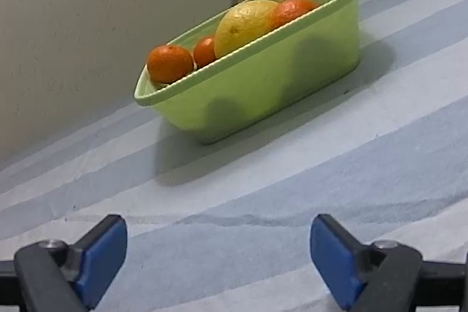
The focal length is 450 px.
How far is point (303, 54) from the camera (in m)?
0.281
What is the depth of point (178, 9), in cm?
58.0
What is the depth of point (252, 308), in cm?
17.0
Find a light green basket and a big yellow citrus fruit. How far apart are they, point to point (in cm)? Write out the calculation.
Light green basket: pixel (288, 86), depth ≈ 29.4 cm
Big yellow citrus fruit: pixel (245, 25), depth ≈ 30.9 cm
Gap across the image ≈ 5.2 cm
Depth gap = 30.9 - 29.4 = 1.5 cm
Total distance = √(gap across the image² + depth gap²) = √(5.2² + 1.5²) = 5.4 cm
